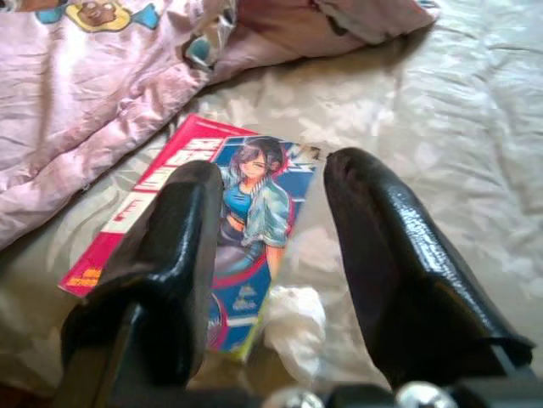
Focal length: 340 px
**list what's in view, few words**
pink printed fabric, illustrated book, crumpled white item, pale sheet, black gripper fingers

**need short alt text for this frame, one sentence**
Two black gripper fingers reach over an illustrated book and a crumpled white item on a pale patterned sheet, with pink fabric behind.

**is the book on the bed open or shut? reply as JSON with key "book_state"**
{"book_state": "shut"}

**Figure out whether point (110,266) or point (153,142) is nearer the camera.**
Point (110,266)

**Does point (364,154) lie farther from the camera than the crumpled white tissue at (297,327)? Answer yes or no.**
No

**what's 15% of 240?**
it's 36

